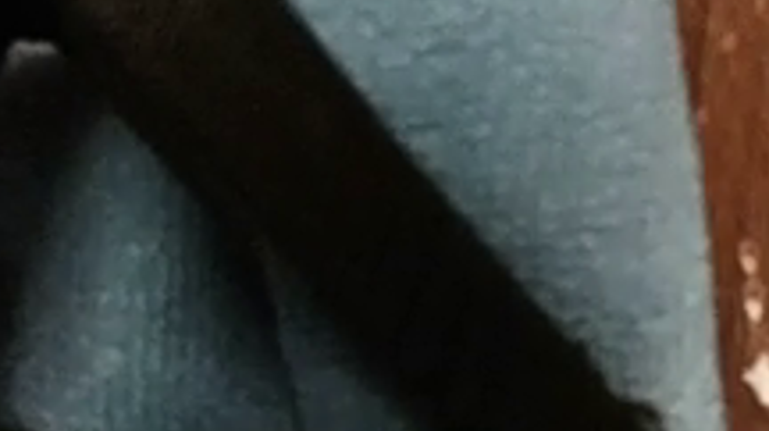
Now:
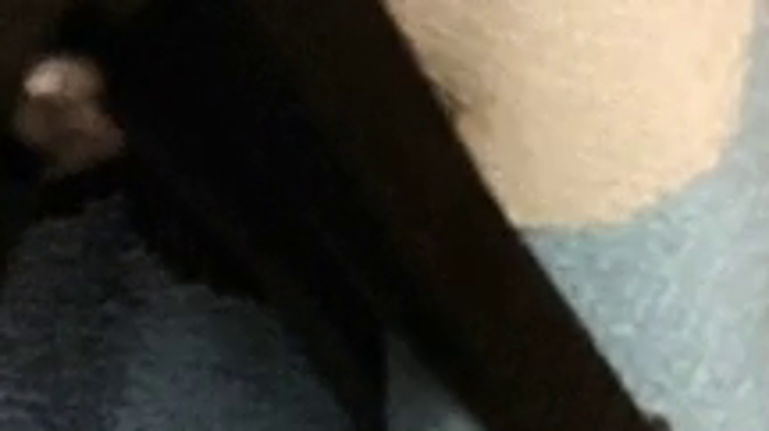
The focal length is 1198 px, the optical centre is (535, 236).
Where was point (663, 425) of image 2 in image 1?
moved
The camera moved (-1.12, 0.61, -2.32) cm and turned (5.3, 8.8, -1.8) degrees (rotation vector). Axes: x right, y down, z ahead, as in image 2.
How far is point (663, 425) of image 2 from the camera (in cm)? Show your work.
In image 1: it moved, so can't triangulate
Depth by eye ≈ 9.9 cm
